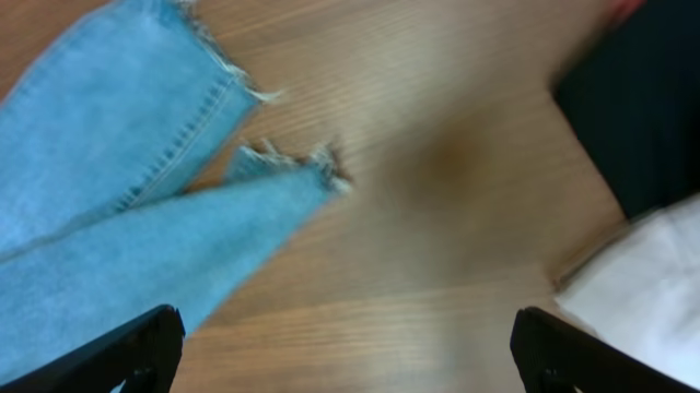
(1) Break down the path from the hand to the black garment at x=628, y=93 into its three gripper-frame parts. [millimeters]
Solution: 160 mm to the right, 41 mm up and 136 mm forward.
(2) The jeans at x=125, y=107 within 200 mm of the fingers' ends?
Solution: No.
